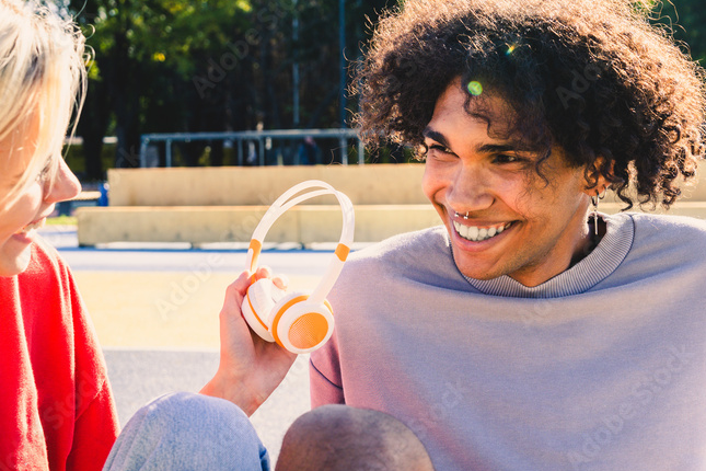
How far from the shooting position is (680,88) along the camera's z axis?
2.95 metres

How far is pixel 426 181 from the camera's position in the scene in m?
2.61

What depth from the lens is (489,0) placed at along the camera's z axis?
9.37ft

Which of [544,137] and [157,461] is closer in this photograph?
[157,461]

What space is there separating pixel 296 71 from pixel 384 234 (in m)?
24.8

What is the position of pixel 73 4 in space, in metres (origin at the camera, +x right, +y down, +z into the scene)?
(-9.43, -7.78, 30.38)

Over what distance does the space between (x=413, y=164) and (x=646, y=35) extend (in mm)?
13298

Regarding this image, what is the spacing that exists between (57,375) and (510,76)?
1.46 meters

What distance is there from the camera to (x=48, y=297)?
213 cm

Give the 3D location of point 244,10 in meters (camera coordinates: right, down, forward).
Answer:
(-3.84, -7.94, 32.00)

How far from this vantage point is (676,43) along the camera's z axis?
328 cm

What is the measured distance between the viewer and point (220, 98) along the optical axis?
40969 millimetres

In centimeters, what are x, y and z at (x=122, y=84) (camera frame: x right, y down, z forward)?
(-855, -557, 3329)

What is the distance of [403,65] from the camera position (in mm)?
2955

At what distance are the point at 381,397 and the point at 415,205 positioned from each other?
13615mm

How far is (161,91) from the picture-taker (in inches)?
1640

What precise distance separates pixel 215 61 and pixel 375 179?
2379 cm

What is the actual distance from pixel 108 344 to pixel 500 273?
523 cm

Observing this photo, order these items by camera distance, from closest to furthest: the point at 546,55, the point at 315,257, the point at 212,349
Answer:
the point at 546,55 → the point at 212,349 → the point at 315,257

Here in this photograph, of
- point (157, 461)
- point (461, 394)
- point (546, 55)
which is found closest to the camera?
point (157, 461)

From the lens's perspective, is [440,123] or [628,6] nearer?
[440,123]

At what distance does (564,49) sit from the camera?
267 centimetres

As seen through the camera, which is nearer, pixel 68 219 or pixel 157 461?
pixel 157 461
